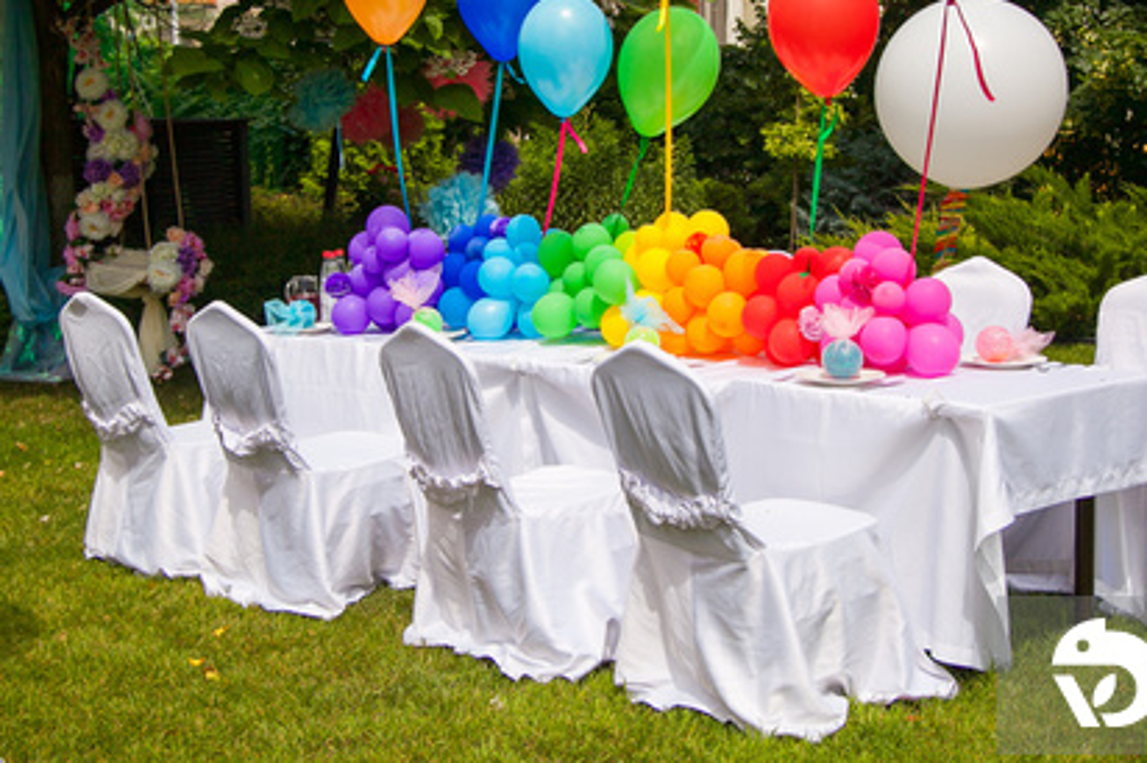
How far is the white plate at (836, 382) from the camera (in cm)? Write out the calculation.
Opposite edges: (793, 377), (888, 380)
Real size ≈ 28.4 cm
Apparent size = √((888 - 793)² + (380 - 377)²) = 95 px
Focal length ≈ 1490 px
Depth = focal length × real size / apparent size = 1490 × 28.4 / 95 = 445.4 cm
